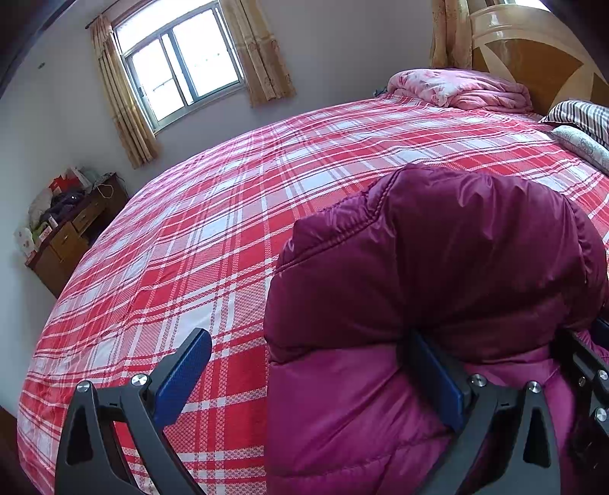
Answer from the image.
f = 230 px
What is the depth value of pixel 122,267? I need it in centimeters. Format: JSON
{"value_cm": 33.9}
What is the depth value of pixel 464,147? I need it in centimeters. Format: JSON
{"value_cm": 29.4}
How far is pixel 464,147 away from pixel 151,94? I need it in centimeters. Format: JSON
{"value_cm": 240.0}
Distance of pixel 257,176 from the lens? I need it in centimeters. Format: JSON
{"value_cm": 41.0}
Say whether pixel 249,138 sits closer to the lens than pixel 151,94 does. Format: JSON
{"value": true}
